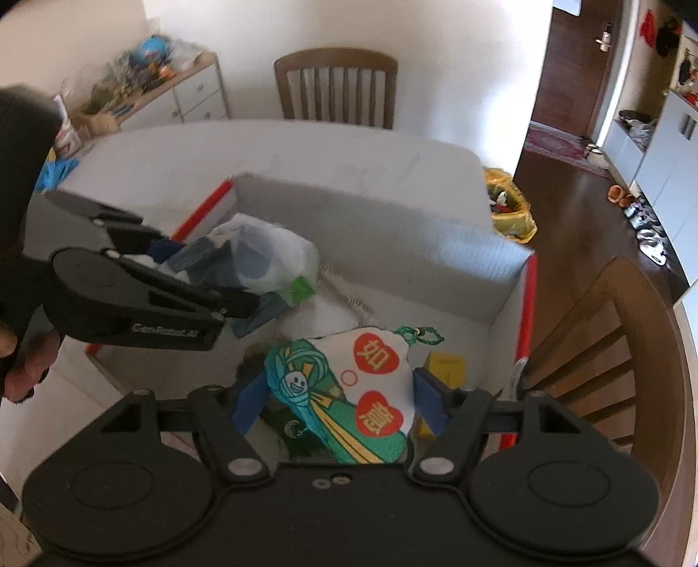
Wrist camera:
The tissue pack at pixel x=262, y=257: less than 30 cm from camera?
Yes.
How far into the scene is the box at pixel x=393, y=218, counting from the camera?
Roughly 25.5 cm.
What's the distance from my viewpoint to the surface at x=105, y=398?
Roughly 26.8 cm.
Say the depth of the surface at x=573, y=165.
Roughly 186.7 cm.
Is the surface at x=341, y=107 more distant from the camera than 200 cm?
No.
